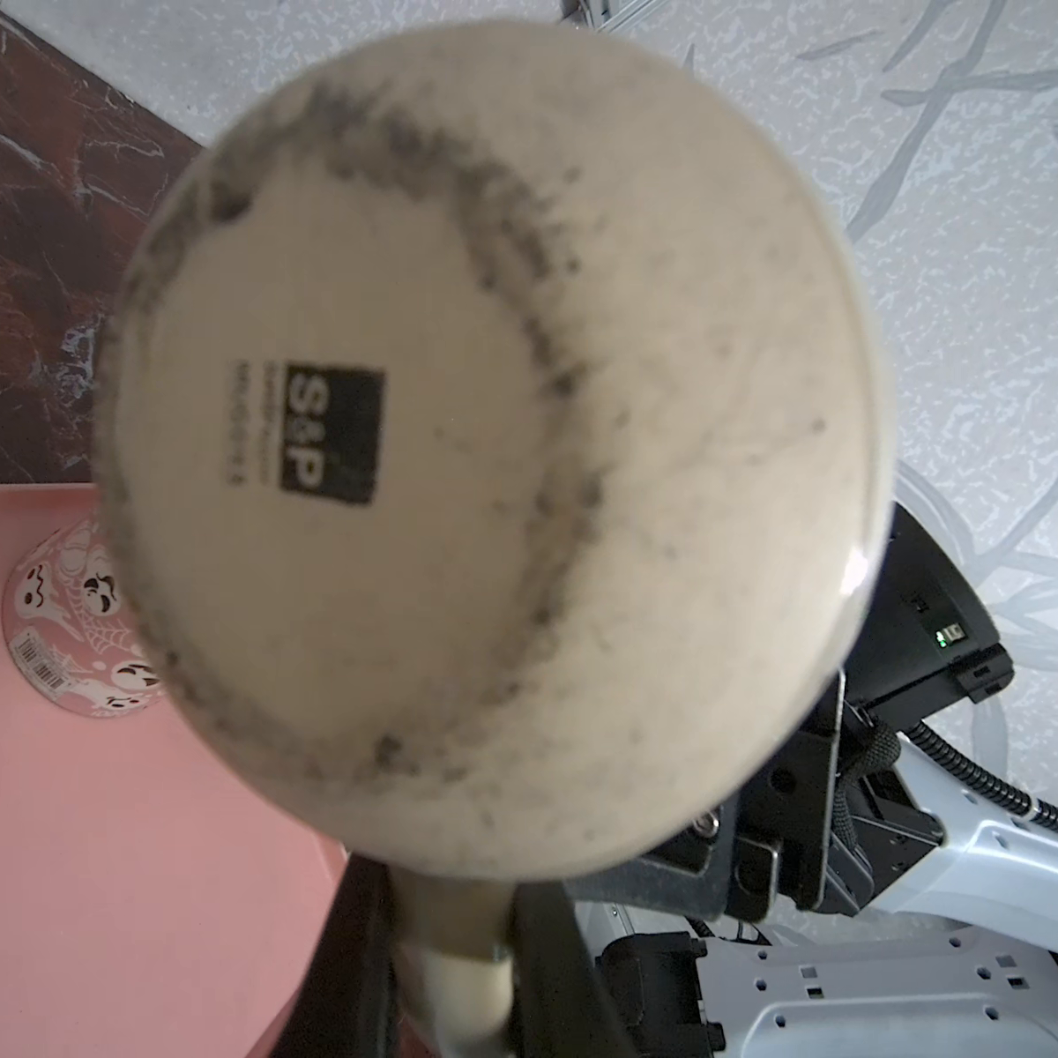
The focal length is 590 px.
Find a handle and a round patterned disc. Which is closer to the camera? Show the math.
Handle: at (451, 972), depth ≈ 7.0 cm
Round patterned disc: at (66, 622), depth ≈ 23.4 cm
Comparison: 7.0 < 23.4
Closer to the camera: handle
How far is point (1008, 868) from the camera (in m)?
0.258
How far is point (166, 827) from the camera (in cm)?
27.6
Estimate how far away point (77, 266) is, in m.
0.364
